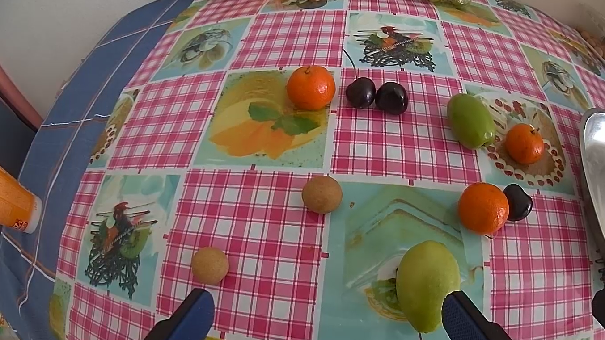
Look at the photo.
Operator: Which image half, right or left, should the arm drop a lid in so it shares a side with the orange located at (483, 207)?
1: left
2: right
Robot: 2
Operator: If objects are stored in an array ordered by image column, with index 0 at the left, which gets index 0: the small brown fruit located at (322, 195) or the orange located at (483, 207)?
1: the orange
2: the small brown fruit
Robot: 2
Operator: Name the side of the small brown fruit located at (322, 195) where the green mango-shaped fruit located at (468, 116) isn't, left or right.
1: left
2: right
Robot: 1
